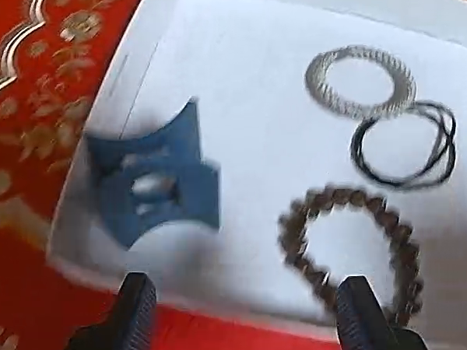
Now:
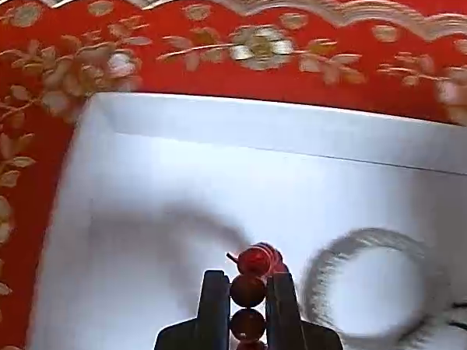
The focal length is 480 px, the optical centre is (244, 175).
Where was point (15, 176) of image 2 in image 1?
[108, 2]
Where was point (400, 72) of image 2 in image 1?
out of view
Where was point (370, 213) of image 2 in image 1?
[357, 41]
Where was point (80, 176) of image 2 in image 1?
out of view
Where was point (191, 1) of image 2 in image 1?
out of view
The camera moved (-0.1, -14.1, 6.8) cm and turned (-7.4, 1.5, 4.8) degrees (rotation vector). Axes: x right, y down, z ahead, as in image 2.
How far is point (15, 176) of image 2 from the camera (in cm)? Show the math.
Match in image 1: (108, 2)
Lens distortion: too large to triangulate
Depth by eye ≈ 20.2 cm
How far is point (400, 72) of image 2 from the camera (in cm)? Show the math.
Match in image 1: out of view, so can't triangulate
Depth by eye ≈ 23.3 cm
